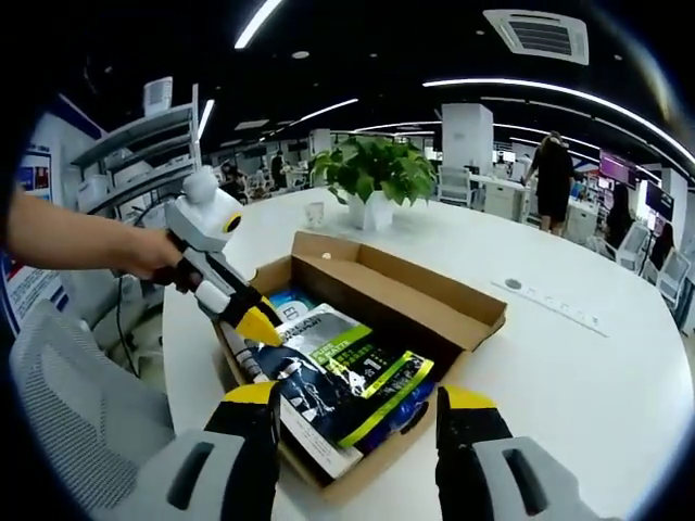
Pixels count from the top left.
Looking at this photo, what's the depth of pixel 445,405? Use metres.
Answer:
Approximately 0.079 m.
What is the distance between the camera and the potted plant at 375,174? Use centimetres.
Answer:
Approximately 57.3 cm.
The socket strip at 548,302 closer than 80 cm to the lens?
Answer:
Yes.
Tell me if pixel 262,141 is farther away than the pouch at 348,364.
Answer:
Yes.
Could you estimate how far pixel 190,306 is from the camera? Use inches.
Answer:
Approximately 15.6 in.
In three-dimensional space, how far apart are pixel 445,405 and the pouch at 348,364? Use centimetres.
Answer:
Approximately 12.8 cm.
